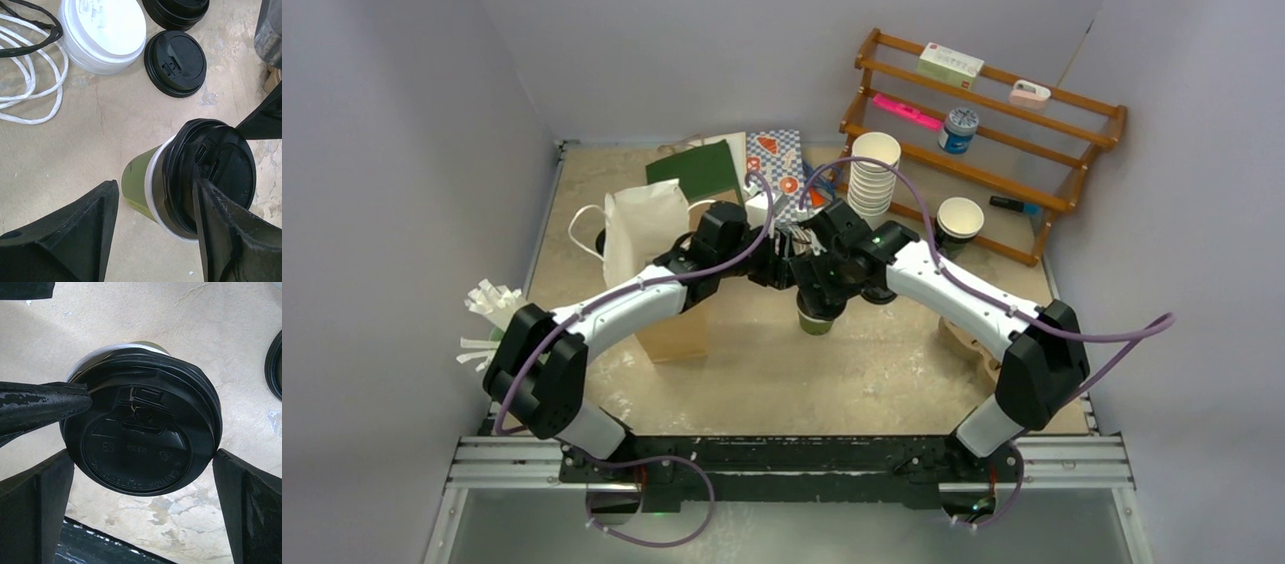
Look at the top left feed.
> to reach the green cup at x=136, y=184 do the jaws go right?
no
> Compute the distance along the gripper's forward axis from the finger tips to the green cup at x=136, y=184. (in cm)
approx. 4 cm
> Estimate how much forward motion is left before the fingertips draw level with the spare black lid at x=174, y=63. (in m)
approx. 0.21 m
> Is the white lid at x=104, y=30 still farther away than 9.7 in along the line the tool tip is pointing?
no
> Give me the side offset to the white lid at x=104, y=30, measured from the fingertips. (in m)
0.06 m left
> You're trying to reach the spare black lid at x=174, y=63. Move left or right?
right
